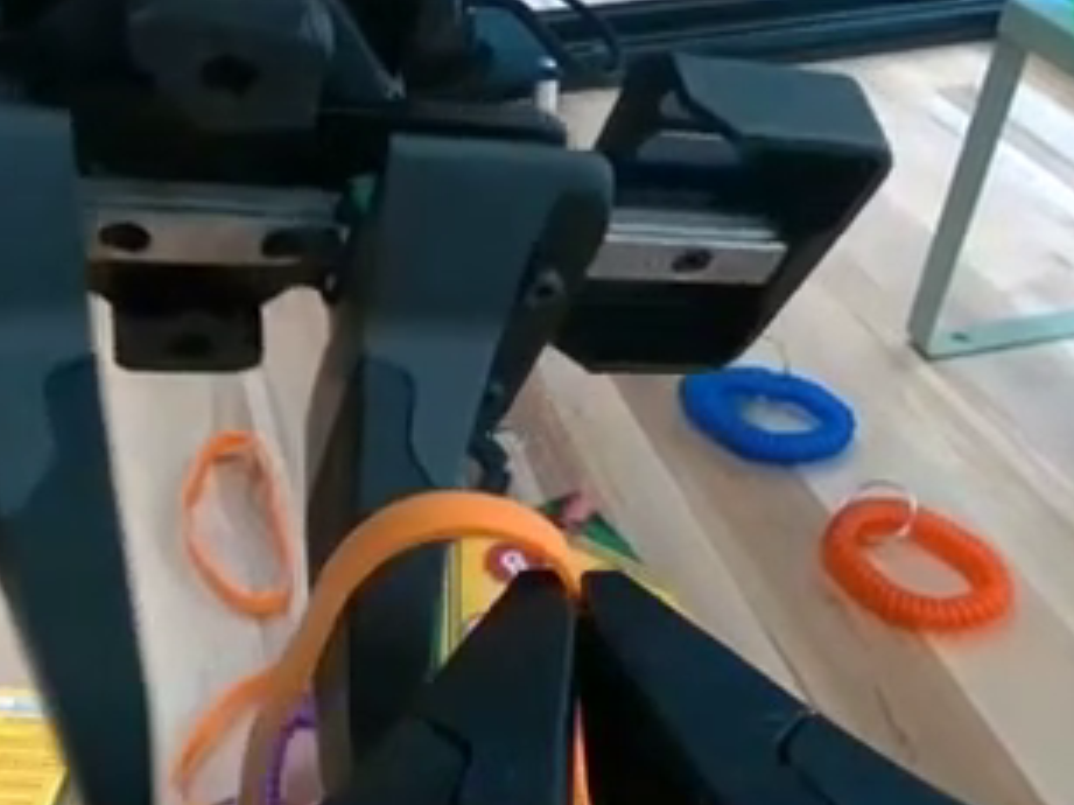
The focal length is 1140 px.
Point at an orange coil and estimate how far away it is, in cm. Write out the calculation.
Location: (869, 523)
Edges: (828, 525), (1006, 614)
Span in the image = √((1006 - 828)² + (614 - 525)²) = 199 px
Physical span ≈ 5.7 cm
Depth = focal length × physical span / span in the image = 1140 × 5.7 / 199 = 32.7 cm
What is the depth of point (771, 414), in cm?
40.6
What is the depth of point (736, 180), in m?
0.158
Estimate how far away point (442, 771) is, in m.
0.066
